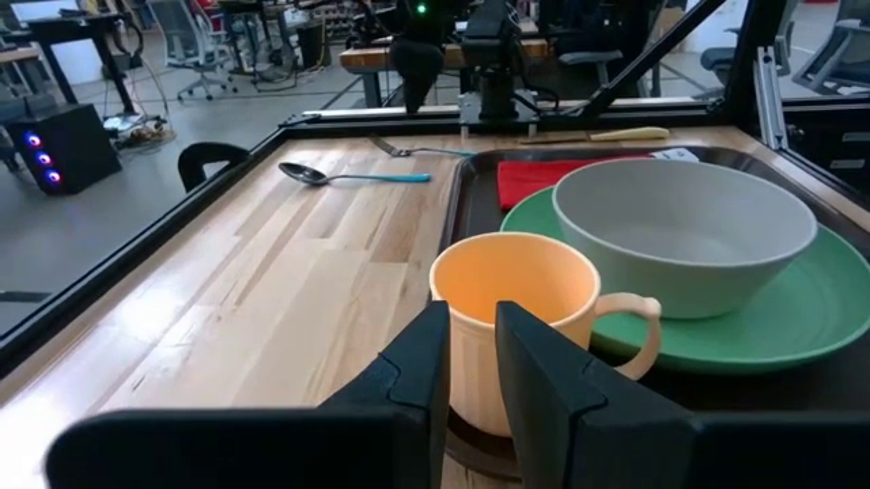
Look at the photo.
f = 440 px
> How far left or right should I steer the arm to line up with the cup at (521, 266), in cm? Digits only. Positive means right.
3.8
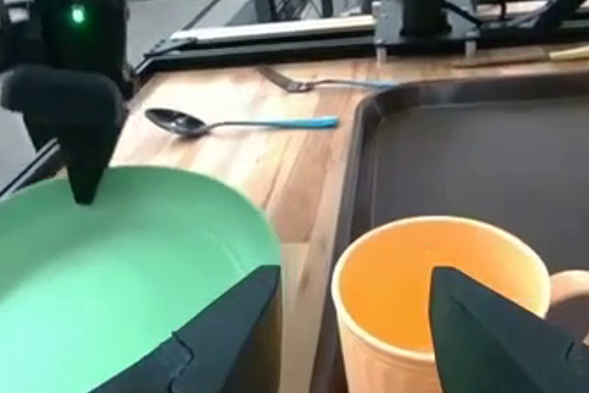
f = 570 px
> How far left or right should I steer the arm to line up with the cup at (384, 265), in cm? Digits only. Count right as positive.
2.3
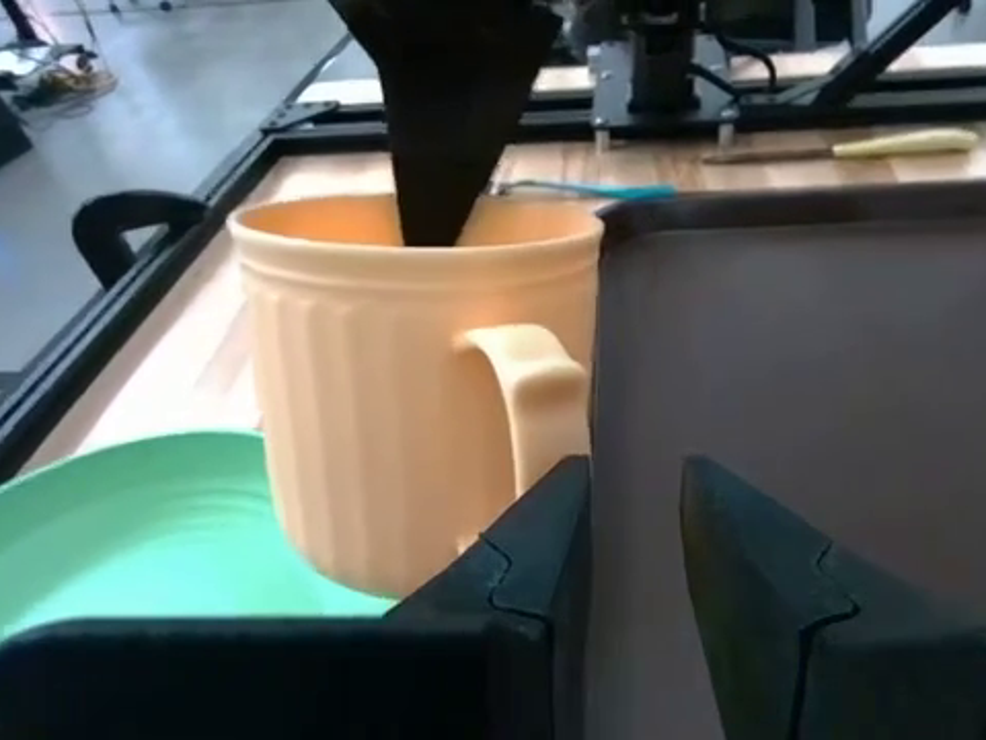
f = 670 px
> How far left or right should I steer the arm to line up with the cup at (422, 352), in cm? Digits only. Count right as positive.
-4.0
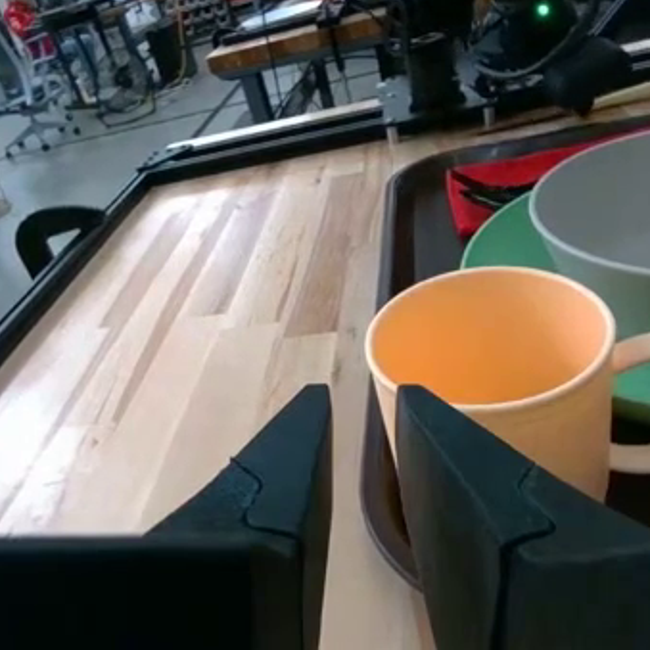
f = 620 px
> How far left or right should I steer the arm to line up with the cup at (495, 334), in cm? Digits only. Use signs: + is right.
6.3
